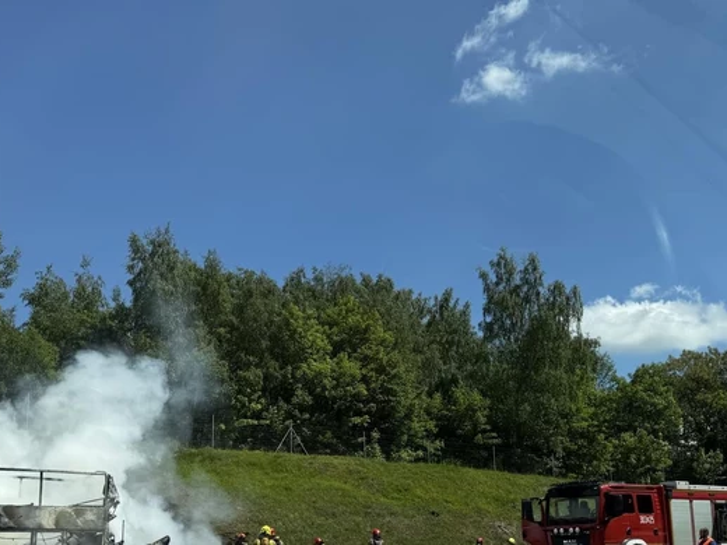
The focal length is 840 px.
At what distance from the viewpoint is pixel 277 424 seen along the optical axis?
4980 centimetres

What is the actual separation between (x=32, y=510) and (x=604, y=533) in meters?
13.4

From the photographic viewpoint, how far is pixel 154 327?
167 ft

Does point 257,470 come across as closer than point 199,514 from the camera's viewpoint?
No

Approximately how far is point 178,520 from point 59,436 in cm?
667

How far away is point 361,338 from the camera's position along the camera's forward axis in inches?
2281

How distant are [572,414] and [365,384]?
14.5 meters

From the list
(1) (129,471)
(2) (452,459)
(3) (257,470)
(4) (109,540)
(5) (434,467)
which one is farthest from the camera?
(2) (452,459)

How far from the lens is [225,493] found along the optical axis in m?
31.1

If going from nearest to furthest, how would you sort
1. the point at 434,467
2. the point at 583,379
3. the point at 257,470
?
1. the point at 257,470
2. the point at 434,467
3. the point at 583,379

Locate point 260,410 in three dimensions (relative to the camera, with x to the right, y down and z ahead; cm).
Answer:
(-630, 844, 5146)

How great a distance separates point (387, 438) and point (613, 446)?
15020 millimetres

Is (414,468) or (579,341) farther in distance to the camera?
(579,341)

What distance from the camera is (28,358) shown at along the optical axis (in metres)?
37.2

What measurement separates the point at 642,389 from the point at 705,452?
1081 centimetres

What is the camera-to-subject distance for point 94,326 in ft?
168

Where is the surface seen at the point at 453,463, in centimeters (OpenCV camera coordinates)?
(520, 1102, 4848)

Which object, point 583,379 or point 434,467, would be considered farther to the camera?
point 583,379

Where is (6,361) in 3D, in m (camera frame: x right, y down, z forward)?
(-15.58, 3.87, 36.60)

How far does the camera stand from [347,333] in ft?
191

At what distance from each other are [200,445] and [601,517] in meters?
24.8

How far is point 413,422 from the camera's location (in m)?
52.6

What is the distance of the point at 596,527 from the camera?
2068 centimetres
